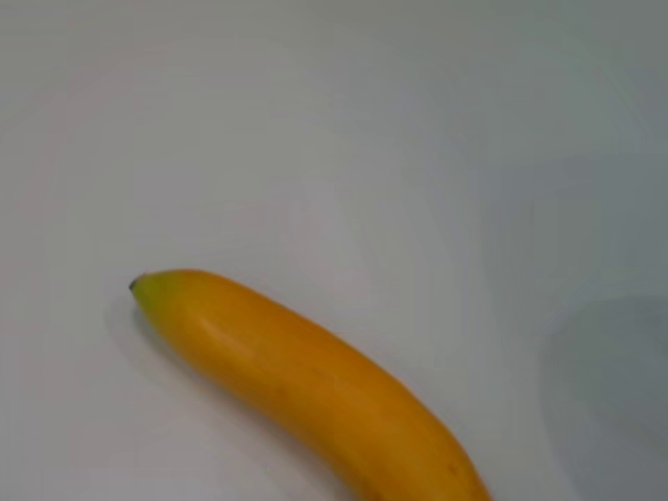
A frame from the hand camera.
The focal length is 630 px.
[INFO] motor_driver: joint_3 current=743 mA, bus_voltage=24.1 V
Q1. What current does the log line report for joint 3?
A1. 743 mA

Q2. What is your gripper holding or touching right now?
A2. Nothing that I can see.

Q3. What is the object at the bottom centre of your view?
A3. It looks like a banana, possibly a toy one.

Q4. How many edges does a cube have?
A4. 12 edges

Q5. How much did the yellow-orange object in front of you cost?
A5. I can't tell its price from the photo.

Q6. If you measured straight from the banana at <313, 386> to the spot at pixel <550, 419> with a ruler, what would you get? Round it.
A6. approx 4 in

